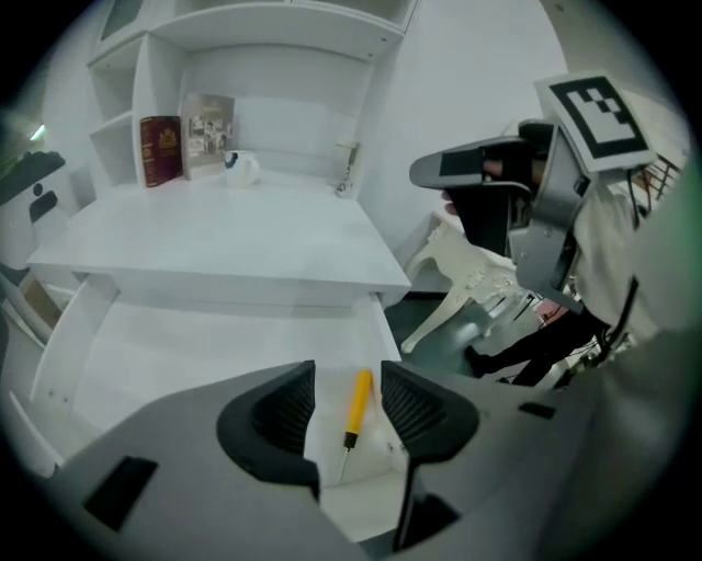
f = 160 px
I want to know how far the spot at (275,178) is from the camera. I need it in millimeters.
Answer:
approximately 489 mm
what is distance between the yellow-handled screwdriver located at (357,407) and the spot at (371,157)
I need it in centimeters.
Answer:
approximately 81.8 cm
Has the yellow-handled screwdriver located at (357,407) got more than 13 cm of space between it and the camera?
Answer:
yes
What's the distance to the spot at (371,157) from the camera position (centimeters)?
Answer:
approximately 60.8 cm
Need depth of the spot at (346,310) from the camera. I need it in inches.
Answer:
approximately 12.4 in
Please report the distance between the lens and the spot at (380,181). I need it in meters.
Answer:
approximately 0.690 m
